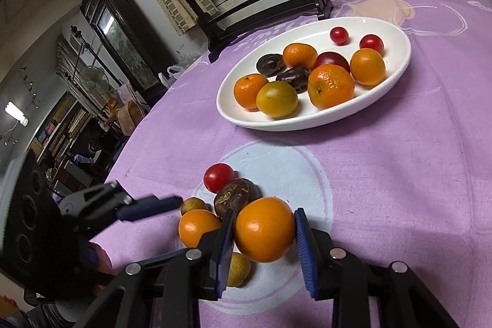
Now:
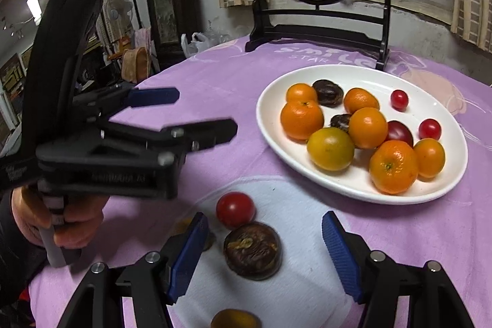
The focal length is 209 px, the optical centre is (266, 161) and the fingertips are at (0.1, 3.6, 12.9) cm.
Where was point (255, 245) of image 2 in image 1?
[231, 194]
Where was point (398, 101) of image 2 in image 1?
[338, 37]
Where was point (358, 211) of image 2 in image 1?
[316, 137]
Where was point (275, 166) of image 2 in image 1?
[245, 136]
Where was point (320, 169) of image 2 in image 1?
[276, 119]
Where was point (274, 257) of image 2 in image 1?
[247, 197]
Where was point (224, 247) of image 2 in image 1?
[214, 206]
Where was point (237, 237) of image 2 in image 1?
[220, 195]
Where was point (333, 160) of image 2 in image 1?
[278, 105]
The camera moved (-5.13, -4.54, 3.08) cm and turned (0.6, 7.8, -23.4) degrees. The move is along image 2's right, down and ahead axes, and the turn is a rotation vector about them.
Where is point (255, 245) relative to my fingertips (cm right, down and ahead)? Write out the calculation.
In image 1: (231, 194)
Lens distortion: small
Without the rotation = (231, 194) rotated by (-0.6, -7.8, 23.4) degrees = (190, 174)
Parallax in y = 174 - 245 = -71 px
Pixels from centre = 174 - 161 = 13 px
Depth = (focal length * move down - pixels from centre * move ahead) / parallax = (209 * (-4.54) - 13 * 3.08) / (-71) = (-948.86 - 40.04) / (-71) = -988.9 / (-71) = 13.9 cm
Right of the camera: about -0.8 cm
Down from the camera: about 5.9 cm
From the fingertips = (right, down, depth) - fingertips = (-0.8, 5.9, 13.9) - (0.1, 3.6, 12.9) = (-0.9, 2.3, 1.0) cm
Would closing now pinch that exact spot? no
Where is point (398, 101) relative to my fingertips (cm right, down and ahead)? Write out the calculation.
In image 1: (338, 37)
Lens distortion: too large to triangulate
Depth by eye: about 23.7 cm
Right of the camera: about 18.1 cm
Down from the camera: about -8.3 cm
From the fingertips = (right, down, depth) - fingertips = (18.1, -8.3, 23.7) - (0.1, 3.6, 12.9) = (18.0, -11.9, 10.8) cm
Would closing now pinch that exact spot? no
